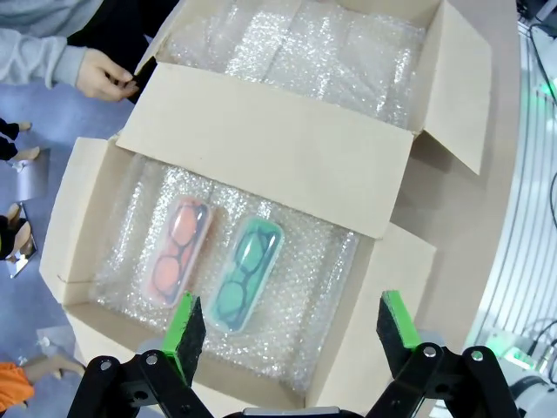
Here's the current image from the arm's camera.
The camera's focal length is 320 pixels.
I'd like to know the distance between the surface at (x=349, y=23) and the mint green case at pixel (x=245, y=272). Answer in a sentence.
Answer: From the surface at (x=349, y=23) to the mint green case at pixel (x=245, y=272) it is 42.7 cm.
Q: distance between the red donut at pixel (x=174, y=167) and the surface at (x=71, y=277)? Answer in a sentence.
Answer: I don't see a red donut.
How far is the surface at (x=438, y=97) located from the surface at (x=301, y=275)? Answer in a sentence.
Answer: The distance from the surface at (x=438, y=97) to the surface at (x=301, y=275) is 29.1 cm.
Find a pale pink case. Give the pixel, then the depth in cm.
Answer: (x=179, y=248), 43.8 cm
